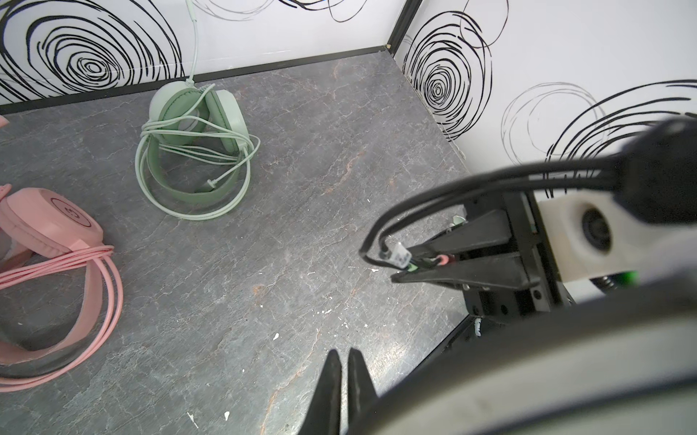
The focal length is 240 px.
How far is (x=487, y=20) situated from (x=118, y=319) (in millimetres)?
926

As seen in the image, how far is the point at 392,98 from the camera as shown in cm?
70.4

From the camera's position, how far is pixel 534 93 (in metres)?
0.563

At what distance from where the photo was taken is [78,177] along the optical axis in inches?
15.83

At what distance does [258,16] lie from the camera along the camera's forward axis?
529mm

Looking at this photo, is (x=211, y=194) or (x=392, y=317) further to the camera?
(x=392, y=317)

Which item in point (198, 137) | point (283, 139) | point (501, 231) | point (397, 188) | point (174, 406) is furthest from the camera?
point (397, 188)

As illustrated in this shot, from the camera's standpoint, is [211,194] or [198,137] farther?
[198,137]

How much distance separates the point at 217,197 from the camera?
43.6 cm

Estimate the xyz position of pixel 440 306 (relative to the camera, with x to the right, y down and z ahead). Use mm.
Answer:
(207, 174, 533)

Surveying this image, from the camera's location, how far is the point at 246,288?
0.427m

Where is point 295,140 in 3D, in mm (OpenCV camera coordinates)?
(-115, -173, 556)

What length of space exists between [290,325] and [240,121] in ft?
1.145

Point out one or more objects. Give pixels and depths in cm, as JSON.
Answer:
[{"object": "mint-green headset", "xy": [189, 113], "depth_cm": 40.4}]

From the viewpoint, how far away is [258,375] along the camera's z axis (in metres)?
0.391

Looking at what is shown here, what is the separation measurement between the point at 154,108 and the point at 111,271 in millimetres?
243

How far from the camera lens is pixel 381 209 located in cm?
56.6

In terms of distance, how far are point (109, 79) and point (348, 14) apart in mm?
555
